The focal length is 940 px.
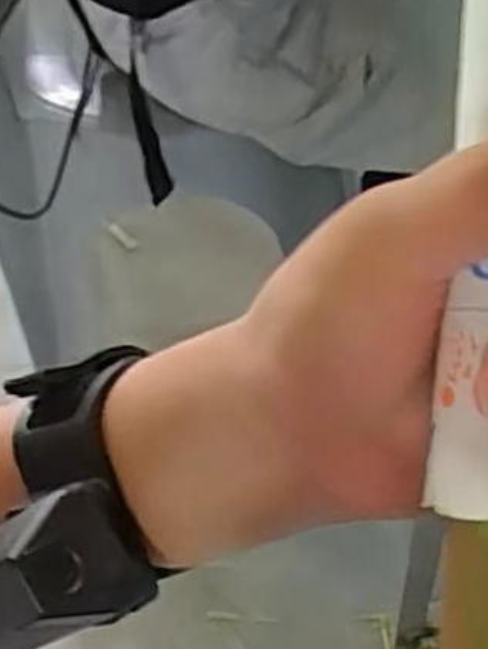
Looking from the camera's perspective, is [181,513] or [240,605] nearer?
[181,513]

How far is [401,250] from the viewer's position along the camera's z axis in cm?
18.8

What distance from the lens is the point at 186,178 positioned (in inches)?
35.18

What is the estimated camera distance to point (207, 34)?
0.805 m

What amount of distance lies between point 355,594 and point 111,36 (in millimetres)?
596

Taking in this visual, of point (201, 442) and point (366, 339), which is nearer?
point (366, 339)

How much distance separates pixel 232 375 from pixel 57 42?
843 mm

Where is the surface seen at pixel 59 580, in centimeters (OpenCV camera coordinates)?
(-4.3, 6.1, 22.4)

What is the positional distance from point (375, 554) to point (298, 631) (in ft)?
0.421

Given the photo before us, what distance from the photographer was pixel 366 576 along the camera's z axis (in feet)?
3.255

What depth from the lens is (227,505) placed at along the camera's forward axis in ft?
0.803

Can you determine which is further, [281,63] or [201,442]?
[281,63]

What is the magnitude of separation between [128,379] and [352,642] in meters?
0.827

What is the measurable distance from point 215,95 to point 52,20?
253 mm

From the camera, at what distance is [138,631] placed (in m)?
1.034

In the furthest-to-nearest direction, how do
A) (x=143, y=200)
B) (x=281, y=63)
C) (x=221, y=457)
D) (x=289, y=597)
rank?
(x=289, y=597)
(x=143, y=200)
(x=281, y=63)
(x=221, y=457)

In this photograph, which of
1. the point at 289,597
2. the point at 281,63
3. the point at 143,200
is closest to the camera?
the point at 281,63

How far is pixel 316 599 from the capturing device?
1.006 meters

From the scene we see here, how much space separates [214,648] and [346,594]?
16.2cm

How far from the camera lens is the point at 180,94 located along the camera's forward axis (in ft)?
2.847

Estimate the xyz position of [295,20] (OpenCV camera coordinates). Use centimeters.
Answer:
(4.5, -24.2, 80.5)

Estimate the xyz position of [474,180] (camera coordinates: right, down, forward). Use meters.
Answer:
(0.042, -0.026, 0.174)

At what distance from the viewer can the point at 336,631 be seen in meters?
1.008
